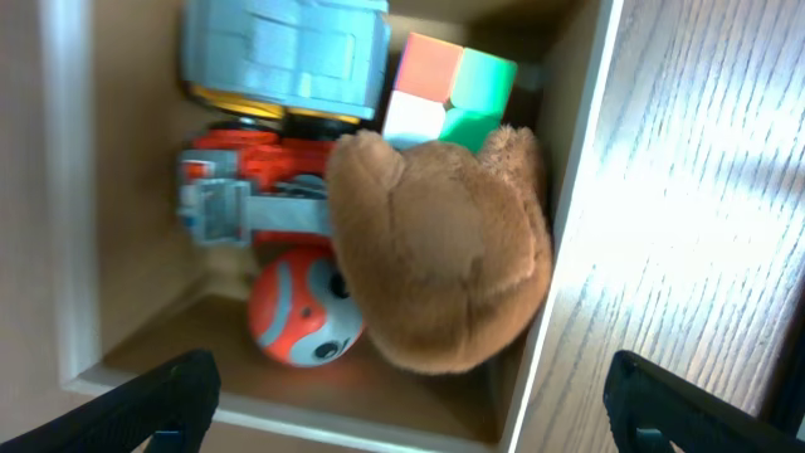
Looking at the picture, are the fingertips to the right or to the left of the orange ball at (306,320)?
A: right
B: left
A
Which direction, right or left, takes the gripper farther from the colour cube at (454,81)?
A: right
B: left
B
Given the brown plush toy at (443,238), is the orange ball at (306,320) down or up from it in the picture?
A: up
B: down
B
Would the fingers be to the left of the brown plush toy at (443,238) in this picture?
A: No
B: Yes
B
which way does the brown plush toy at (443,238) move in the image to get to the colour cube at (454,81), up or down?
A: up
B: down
A
